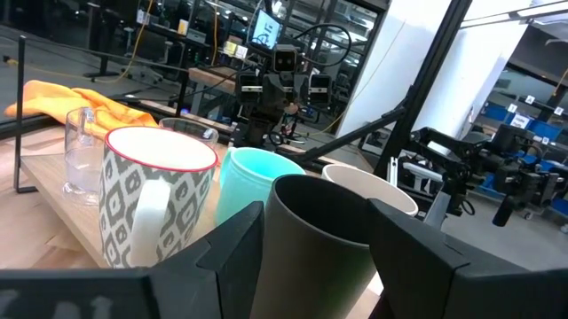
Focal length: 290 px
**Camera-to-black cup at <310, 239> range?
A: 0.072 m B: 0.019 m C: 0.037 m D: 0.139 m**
D: 0.139 m

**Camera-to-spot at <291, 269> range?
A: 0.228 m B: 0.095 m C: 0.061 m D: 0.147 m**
D: 0.147 m

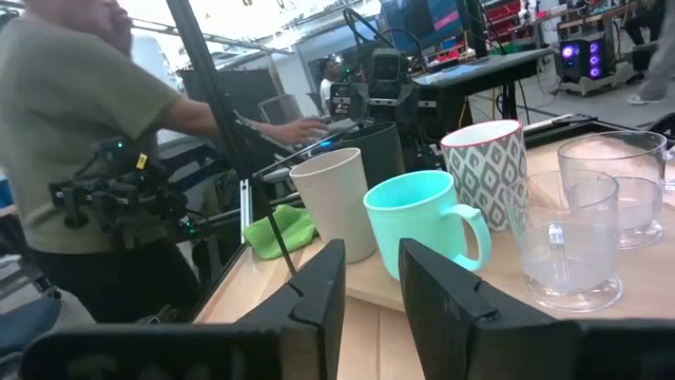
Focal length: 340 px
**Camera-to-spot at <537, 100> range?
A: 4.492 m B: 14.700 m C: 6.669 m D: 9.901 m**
A: 4.492 m

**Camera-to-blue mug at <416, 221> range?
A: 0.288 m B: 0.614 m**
A: 0.288 m

